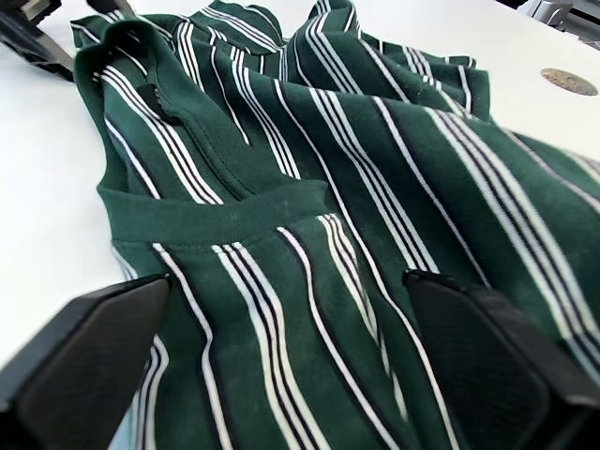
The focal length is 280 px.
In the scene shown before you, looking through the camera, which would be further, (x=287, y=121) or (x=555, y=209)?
(x=287, y=121)

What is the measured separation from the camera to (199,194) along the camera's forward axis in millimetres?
137

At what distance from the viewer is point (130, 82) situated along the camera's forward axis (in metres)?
0.167

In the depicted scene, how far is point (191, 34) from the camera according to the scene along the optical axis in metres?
0.208

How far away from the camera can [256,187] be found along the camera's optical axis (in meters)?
0.146

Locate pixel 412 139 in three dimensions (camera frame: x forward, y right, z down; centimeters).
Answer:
(12.0, 4.8, -4.4)

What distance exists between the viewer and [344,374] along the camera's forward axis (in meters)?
0.102

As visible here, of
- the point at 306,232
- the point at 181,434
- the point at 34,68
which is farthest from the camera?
the point at 34,68

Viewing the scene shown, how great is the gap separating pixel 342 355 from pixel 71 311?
8.3cm

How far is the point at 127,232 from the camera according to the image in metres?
0.123

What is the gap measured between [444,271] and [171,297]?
11.1cm

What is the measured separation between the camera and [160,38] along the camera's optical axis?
180mm

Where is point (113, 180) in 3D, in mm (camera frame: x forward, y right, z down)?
(143, -92, -32)

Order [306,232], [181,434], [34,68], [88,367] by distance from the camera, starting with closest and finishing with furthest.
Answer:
[88,367] → [181,434] → [306,232] → [34,68]

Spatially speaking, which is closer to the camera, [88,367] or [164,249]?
[88,367]

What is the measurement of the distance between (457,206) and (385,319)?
53mm

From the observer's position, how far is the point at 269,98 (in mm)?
161

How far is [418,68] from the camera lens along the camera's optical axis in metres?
0.211

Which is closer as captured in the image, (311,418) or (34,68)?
(311,418)

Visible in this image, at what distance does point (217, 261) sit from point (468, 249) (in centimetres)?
9.9

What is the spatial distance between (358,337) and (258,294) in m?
0.042

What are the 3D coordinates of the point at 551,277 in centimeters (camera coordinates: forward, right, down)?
(9.3, 8.3, 1.1)

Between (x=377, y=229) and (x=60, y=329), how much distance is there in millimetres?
119
